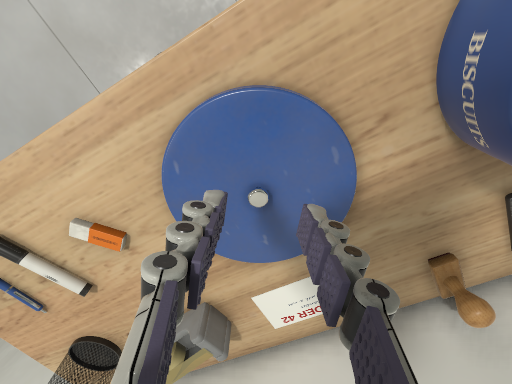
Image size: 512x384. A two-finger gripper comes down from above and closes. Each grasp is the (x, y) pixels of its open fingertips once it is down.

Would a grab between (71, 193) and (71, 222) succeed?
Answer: No

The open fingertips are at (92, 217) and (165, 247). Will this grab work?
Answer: No

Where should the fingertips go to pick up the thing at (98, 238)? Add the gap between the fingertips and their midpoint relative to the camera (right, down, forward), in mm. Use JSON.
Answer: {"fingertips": [[98, 246], [102, 218]], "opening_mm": 46, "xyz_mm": [-188, 50, 324]}

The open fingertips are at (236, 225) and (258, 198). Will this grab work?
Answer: No

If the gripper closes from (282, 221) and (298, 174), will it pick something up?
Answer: No

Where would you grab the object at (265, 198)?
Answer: [[236, 192], [279, 193]]

